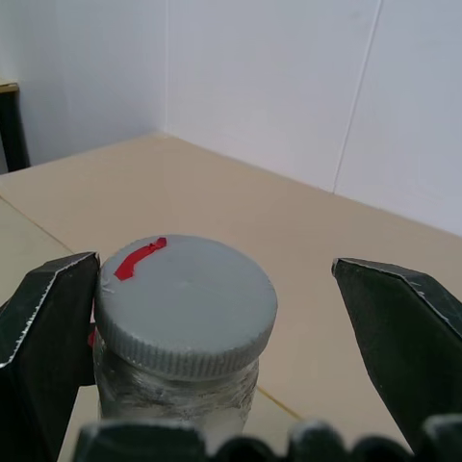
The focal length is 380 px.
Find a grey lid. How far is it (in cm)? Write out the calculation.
Position in the image: (192, 315)
Edges: (97, 291), (272, 323)
Apparent span = √((272 − 97)² + (323 − 291)²) = 178 px
True span ≈ 3.9 cm
Depth = focal length × true span ÷ apparent span = 380 × 3.9 ÷ 178 = 8.3 cm
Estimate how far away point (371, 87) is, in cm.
52.2
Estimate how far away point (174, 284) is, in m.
0.08
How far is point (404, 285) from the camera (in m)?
0.07
